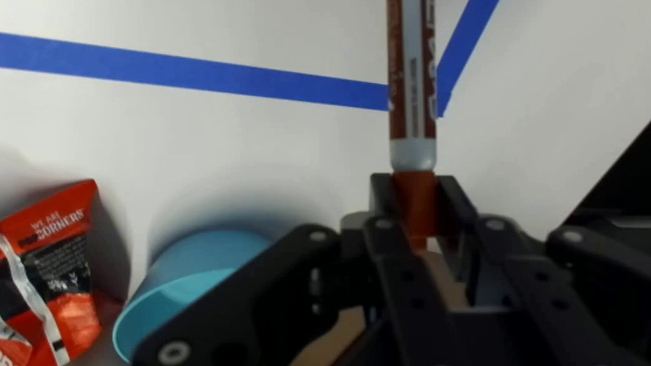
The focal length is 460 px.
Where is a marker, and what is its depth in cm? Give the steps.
Position in the image: (413, 48)
Edge pixels: (388, 89), (434, 88)
Size in pixels = sqrt((434 - 388)^2 + (89 - 88)^2) = 46 px
Actual size ≈ 1.6 cm
Depth = focal length * actual size / size in pixels = 460 * 1.6 / 46 = 16.0 cm
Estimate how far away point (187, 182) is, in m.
0.369
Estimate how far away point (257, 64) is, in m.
0.312
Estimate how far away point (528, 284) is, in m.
0.094
